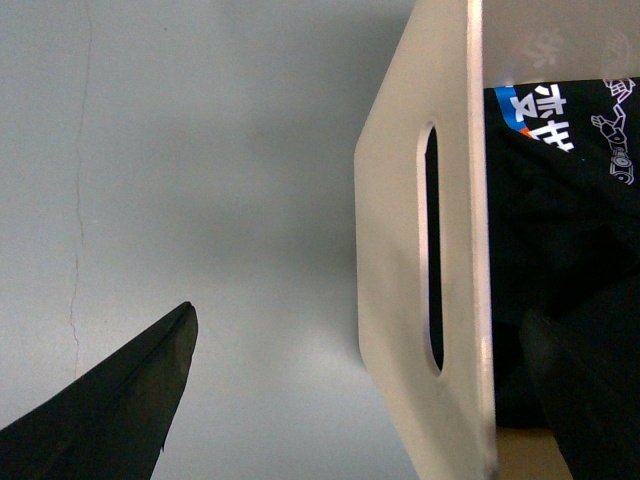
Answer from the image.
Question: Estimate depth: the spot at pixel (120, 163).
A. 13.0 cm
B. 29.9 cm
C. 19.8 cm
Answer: B

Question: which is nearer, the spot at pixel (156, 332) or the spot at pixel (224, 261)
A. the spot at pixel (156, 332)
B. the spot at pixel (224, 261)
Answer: A

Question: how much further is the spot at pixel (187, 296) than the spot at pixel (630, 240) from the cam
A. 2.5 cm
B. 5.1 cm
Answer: B

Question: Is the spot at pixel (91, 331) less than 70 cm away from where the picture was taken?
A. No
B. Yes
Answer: B

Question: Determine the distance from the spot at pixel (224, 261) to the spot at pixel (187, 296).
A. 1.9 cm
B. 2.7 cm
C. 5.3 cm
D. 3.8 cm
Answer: D

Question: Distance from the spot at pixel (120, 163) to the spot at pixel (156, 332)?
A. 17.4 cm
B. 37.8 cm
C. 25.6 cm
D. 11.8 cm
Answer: C

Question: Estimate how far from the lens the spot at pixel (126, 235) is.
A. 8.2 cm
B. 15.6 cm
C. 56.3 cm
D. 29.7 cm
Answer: D

